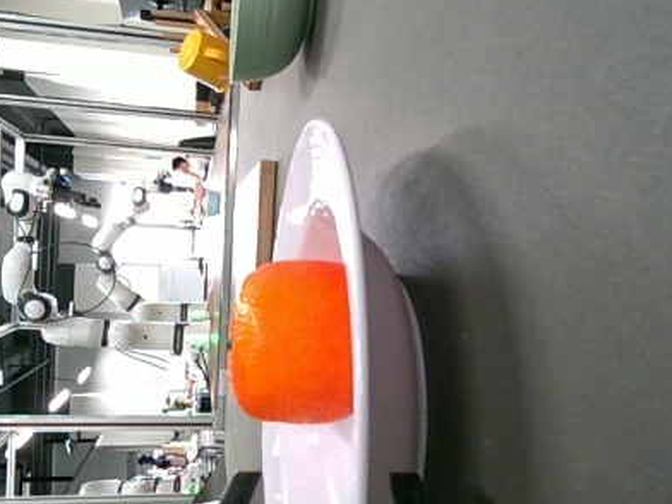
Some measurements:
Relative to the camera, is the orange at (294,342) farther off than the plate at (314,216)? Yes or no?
no
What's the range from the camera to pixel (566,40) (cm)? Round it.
Roughly 15 centimeters from the viewpoint.
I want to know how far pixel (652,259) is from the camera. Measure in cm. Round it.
11 centimeters, roughly.
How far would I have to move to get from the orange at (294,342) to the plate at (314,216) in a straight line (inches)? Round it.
It comes to 3 inches.
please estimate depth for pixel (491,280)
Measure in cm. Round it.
Its depth is about 17 centimeters.
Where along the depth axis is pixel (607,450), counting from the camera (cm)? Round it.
Looks like 12 centimeters.
